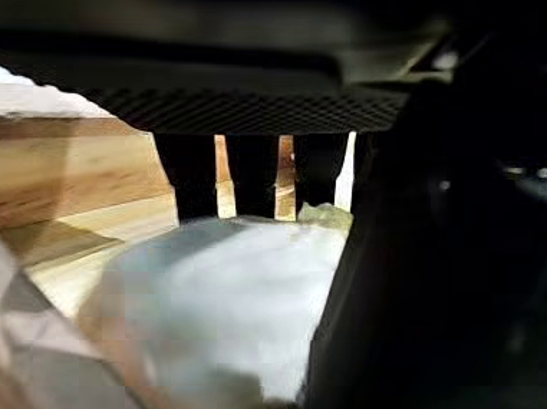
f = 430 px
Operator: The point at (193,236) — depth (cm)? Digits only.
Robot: 11.5
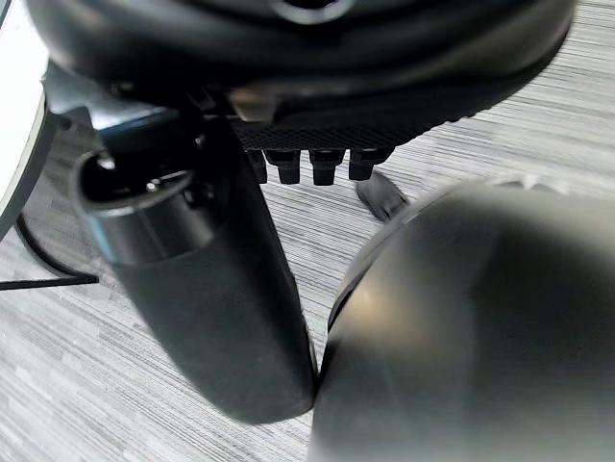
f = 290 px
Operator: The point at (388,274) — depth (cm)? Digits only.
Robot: 13.3
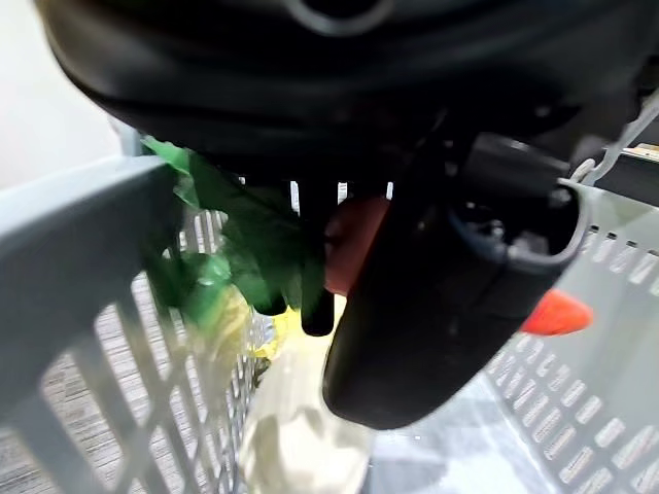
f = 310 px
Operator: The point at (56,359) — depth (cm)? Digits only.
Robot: 6.6
